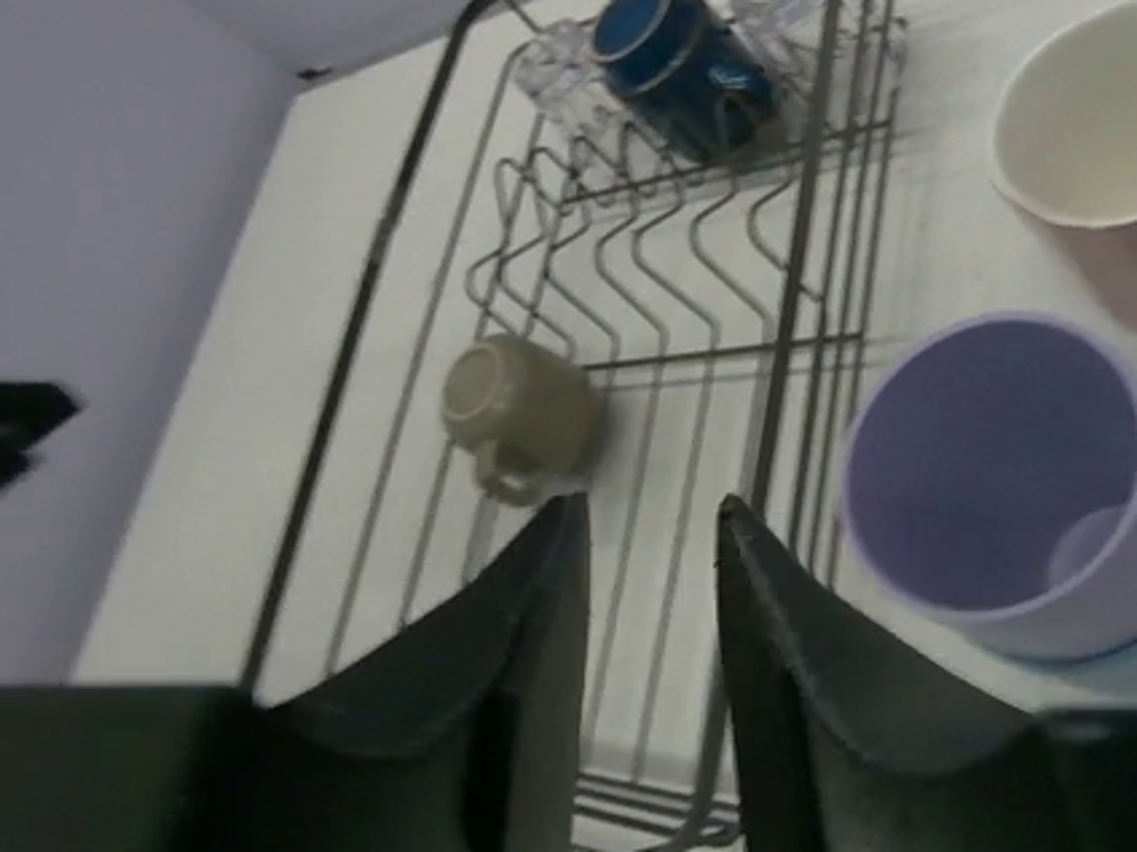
Query: will need to grip the blue mug near column 677, row 62, how wide is it
Reply in plain English.
Result: roughly 59mm
Query: checking depth order, the blue mug near column 677, row 62 or the lavender cup near column 1023, row 497 nearer the camera? Reply in plain English.
Result: The lavender cup is the nearer one.
Query: Could you tell me how long the blue mug near column 677, row 62 is in the real world? Reply in plain English.
Result: Around 95mm, longest side.
